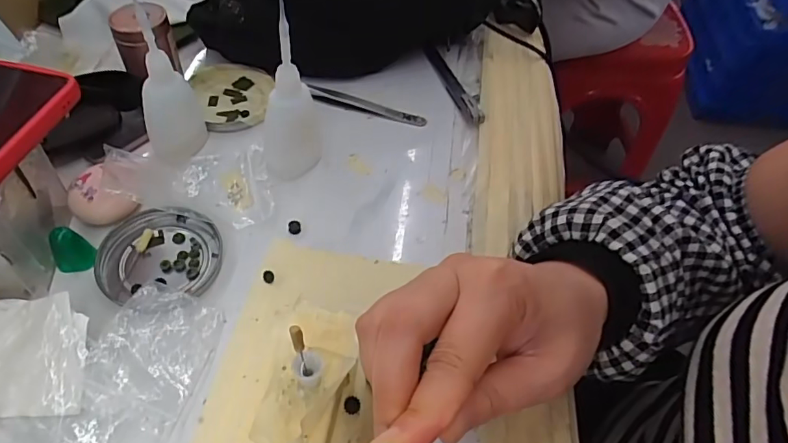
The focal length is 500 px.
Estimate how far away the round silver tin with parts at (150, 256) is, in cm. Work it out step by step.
Edge pixels: (95, 257), (222, 257)
True size ≈ 8.3 cm
Size in the image = 222 - 95 = 127 px
Distance = focal length × true size / size in the image = 500 × 8.3 / 127 = 32.7 cm
